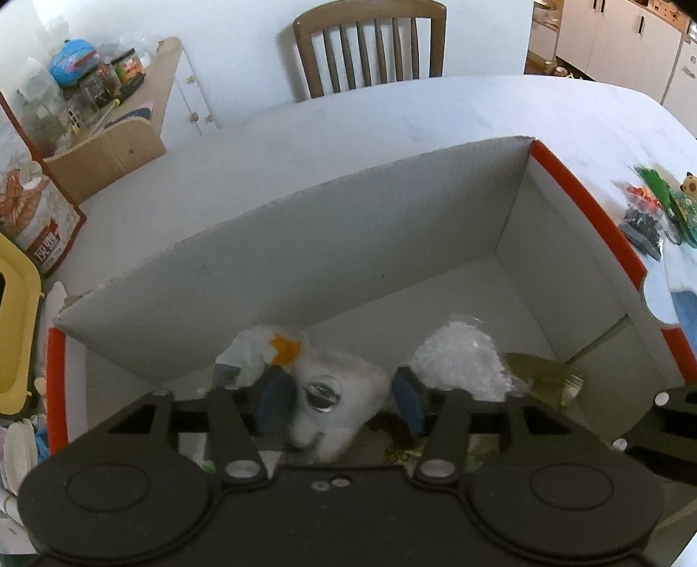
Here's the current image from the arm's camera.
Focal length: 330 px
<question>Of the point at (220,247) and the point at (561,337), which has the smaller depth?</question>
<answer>the point at (220,247)</answer>
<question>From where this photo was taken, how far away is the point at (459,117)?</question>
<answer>33.0 cm</answer>
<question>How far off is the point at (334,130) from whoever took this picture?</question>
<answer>33.3 cm</answer>
